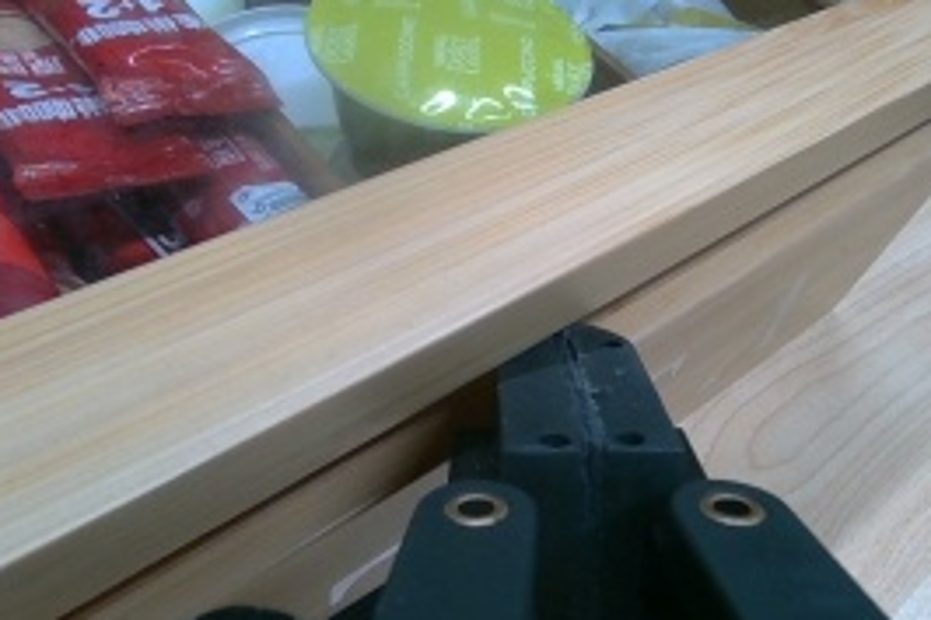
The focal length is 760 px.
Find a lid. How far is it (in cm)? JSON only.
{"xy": [439, 40], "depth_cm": 13.6}
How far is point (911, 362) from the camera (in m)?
0.229
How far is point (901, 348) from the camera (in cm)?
23.2
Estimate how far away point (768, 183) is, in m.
0.101
